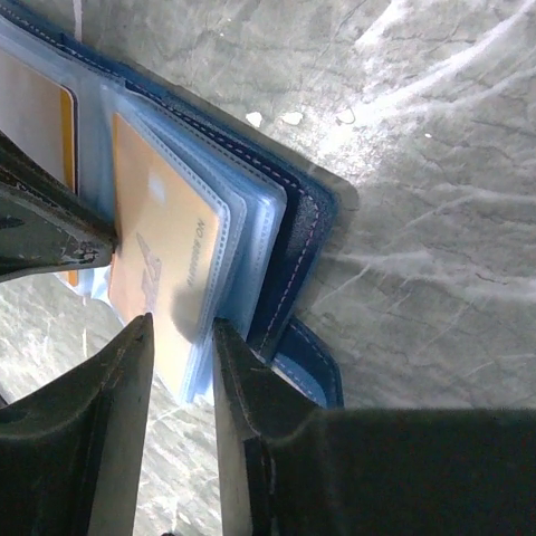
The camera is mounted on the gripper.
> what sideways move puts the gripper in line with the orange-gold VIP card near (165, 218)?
4 millimetres left.
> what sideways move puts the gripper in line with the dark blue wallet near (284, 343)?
30 millimetres right.
